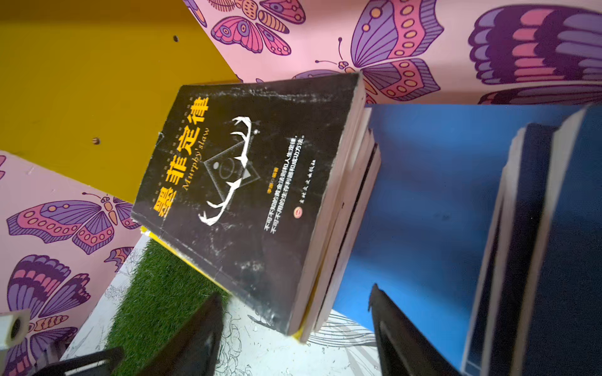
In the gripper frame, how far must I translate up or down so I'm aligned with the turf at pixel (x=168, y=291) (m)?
Down by 0.264 metres
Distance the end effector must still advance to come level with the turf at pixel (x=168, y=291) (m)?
0.212 metres
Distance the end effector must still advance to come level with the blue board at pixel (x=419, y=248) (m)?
0.061 metres
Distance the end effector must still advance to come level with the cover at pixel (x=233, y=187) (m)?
0.077 metres
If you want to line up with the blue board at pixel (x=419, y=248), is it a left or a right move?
Right
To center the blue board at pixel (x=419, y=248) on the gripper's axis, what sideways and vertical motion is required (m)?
Right by 0.096 metres / down by 0.028 metres
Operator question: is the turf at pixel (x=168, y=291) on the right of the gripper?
No
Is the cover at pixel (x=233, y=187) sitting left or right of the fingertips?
Left
